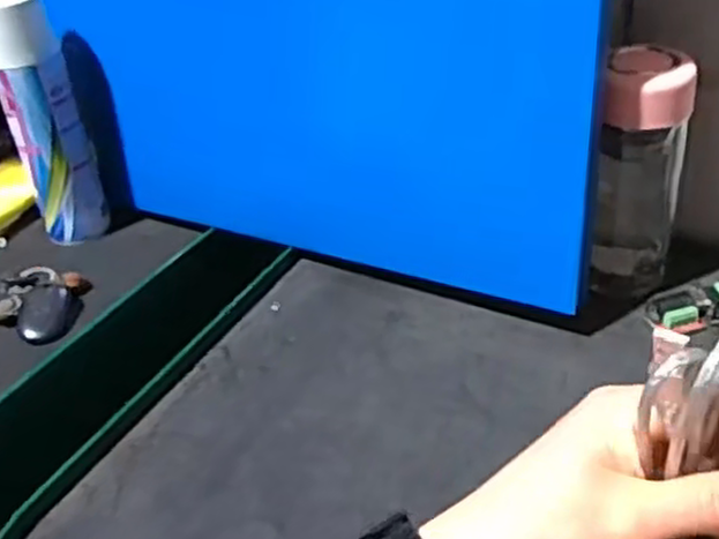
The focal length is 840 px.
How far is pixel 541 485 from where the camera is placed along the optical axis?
298mm

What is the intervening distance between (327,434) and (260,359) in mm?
87

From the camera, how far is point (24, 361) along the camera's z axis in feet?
1.951

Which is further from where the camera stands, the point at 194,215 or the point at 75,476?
the point at 194,215

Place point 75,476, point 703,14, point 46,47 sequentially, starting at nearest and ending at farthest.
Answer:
1. point 75,476
2. point 703,14
3. point 46,47

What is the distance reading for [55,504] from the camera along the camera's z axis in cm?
46.0

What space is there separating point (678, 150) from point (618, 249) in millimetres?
80

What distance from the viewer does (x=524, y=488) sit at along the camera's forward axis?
0.986 feet

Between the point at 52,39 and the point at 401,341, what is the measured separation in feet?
1.156

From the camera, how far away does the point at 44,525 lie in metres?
0.448

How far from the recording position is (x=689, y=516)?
0.926 ft

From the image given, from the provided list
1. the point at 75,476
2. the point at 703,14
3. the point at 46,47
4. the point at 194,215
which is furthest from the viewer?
the point at 194,215

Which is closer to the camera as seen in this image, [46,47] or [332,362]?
[332,362]

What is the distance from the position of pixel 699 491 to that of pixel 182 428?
1.032 feet

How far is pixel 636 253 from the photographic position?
56.9 centimetres

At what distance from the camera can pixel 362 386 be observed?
1.733 ft

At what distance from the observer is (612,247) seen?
57.0cm

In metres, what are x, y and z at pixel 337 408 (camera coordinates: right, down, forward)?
(-0.013, 0.084, 0.512)

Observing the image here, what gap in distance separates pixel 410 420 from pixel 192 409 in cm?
13.5

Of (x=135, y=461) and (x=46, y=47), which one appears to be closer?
(x=135, y=461)

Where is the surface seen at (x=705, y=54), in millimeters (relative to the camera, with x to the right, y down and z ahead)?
(225, -139, 542)

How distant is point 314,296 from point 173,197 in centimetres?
20.4

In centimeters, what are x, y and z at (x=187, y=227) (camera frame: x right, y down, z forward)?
(-13.8, -3.3, 68.0)
